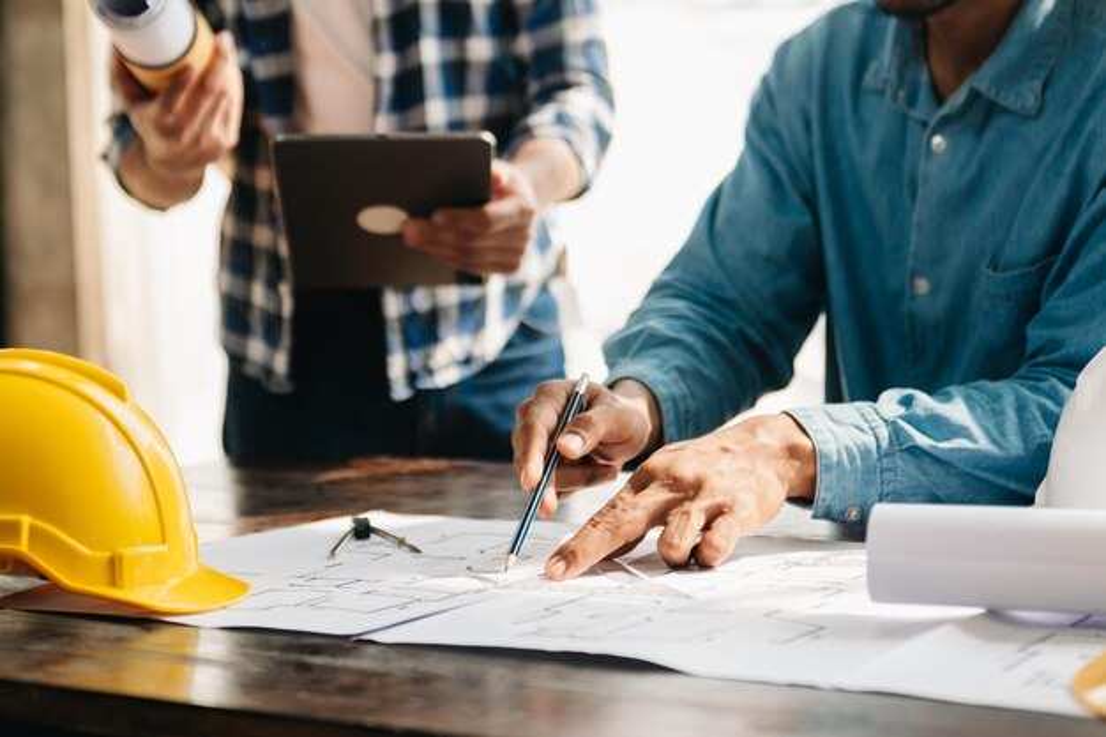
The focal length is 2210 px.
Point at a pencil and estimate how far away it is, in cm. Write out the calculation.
Location: (545, 474)
Endpoints: (506, 571), (585, 373)
Apparent span = √((585 − 506)² + (571 − 373)²) = 213 px
Physical span ≈ 17.6 cm
Depth = focal length × physical span / apparent span = 2210 × 17.6 / 213 = 182.6 cm
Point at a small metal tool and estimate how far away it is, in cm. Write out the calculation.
Location: (368, 532)
Endpoints: (341, 534), (421, 552)
Apparent span = √((421 − 341)² + (552 − 534)²) = 82 px
Physical span ≈ 7.0 cm
Depth = focal length × physical span / apparent span = 2210 × 7.0 / 82 = 188.7 cm
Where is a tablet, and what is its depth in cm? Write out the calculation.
Location: (373, 204)
Endpoints: (285, 230), (490, 167)
Apparent span = √((490 − 285)² + (230 − 167)²) = 214 px
Physical span ≈ 22.9 cm
Depth = focal length × physical span / apparent span = 2210 × 22.9 / 214 = 236.5 cm
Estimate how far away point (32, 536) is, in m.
1.691
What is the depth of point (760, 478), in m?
1.864
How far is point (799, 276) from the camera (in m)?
2.398
